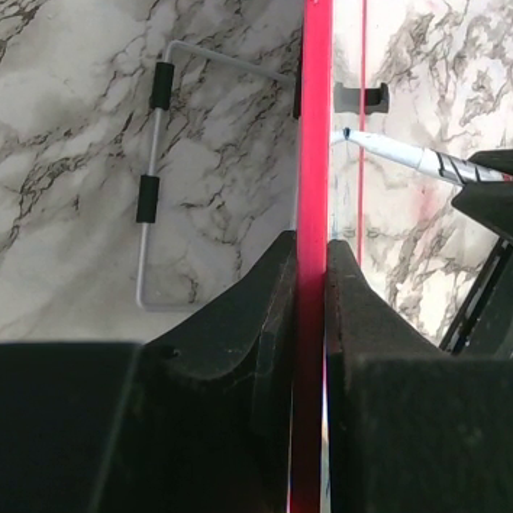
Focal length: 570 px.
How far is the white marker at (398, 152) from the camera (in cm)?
21.3
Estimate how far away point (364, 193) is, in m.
0.43
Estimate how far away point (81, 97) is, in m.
0.30
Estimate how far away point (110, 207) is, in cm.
30.3
